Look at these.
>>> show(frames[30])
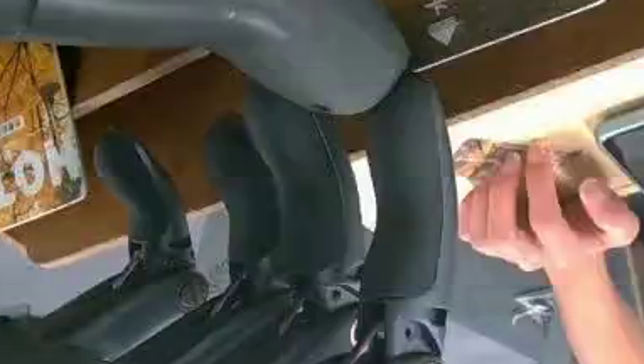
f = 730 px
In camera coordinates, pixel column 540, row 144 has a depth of 45.3 centimetres.
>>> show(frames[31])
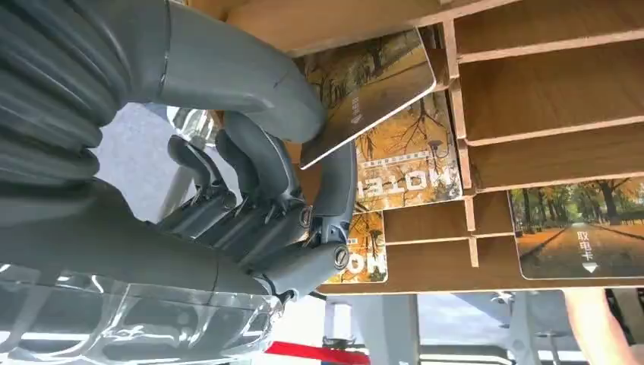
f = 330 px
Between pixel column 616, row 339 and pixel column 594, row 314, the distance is 7.2 centimetres.
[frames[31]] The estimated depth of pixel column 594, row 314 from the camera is 50.6 centimetres.
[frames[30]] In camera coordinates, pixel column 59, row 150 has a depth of 16.9 centimetres.
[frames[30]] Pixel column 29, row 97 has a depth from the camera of 17.4 centimetres.
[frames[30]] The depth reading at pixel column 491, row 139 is 44.5 centimetres.
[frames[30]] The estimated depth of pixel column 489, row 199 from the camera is 45.5 centimetres.
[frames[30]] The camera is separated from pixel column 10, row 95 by 17.6 centimetres.
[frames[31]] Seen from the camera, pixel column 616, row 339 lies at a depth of 52.7 centimetres.
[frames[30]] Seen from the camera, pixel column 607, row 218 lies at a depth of 44.7 centimetres.
